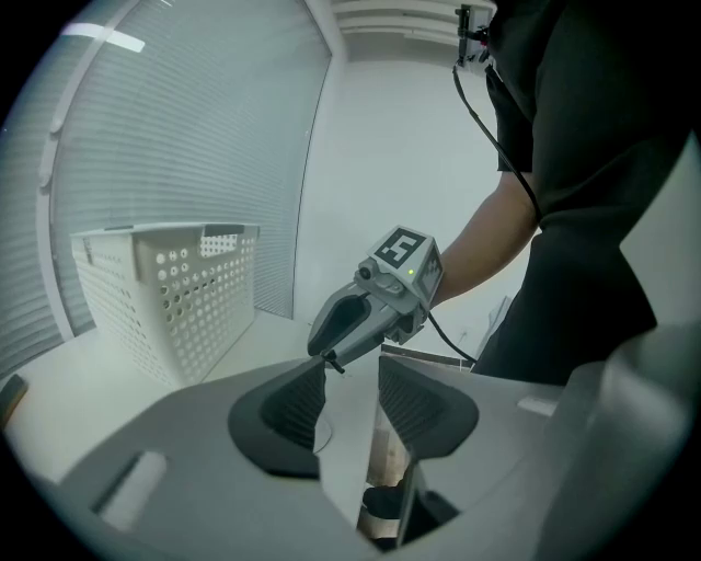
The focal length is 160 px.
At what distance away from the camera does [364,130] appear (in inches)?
34.26

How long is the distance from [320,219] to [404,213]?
0.56 metres

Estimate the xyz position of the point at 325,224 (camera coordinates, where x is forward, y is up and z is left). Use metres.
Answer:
(1.065, 0.365, 0.168)

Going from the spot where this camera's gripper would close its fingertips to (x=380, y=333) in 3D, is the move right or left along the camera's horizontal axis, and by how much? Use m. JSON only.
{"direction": "right", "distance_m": 0.025}

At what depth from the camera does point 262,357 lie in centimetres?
25.4

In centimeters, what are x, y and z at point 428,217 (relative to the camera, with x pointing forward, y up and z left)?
(99.9, 40.5, -51.4)

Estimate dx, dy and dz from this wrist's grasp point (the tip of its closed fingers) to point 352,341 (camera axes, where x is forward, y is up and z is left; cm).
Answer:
(6.2, -1.5, 0.7)

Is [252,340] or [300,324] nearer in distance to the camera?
[252,340]

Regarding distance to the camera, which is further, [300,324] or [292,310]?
[292,310]

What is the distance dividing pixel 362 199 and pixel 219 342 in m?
1.04

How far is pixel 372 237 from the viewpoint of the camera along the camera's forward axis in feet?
3.51

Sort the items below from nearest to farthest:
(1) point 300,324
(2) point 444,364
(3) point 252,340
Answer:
1. (3) point 252,340
2. (1) point 300,324
3. (2) point 444,364

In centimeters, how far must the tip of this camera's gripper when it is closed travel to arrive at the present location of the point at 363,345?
6.8

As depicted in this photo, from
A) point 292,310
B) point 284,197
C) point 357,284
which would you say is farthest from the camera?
point 292,310

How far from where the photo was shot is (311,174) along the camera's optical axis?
3.194ft

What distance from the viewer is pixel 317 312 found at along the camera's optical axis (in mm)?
1258

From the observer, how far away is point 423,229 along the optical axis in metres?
1.03

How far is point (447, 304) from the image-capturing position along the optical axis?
1180 mm

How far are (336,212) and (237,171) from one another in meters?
0.64

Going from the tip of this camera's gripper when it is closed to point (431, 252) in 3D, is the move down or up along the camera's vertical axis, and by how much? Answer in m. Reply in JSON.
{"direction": "up", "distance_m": 0.083}

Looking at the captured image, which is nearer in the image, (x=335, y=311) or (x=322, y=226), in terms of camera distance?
(x=335, y=311)

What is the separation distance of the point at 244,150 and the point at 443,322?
65.04 inches

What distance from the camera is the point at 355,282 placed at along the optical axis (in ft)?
0.79

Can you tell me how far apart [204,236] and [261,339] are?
0.23 m

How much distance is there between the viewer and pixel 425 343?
4.406 ft

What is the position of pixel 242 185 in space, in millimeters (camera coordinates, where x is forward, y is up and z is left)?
(556, 383, 446)

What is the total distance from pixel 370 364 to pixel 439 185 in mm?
1147
